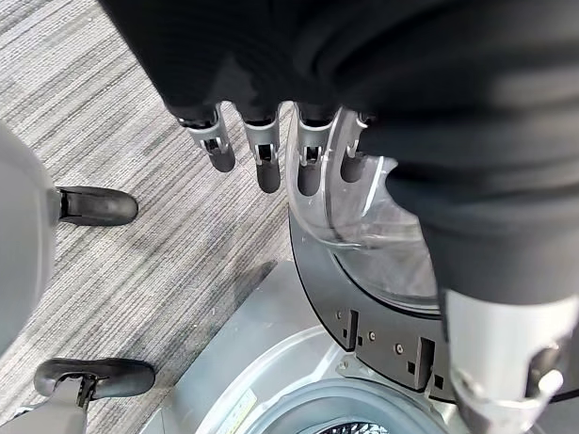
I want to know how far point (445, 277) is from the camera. approx. 6.9 cm
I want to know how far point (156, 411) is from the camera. approx. 52.7 cm
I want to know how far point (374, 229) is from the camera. approx. 29.8 cm
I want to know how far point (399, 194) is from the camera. approx. 6.6 cm
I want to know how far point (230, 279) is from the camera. approx. 65.7 cm
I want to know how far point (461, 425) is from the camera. approx. 23.1 cm
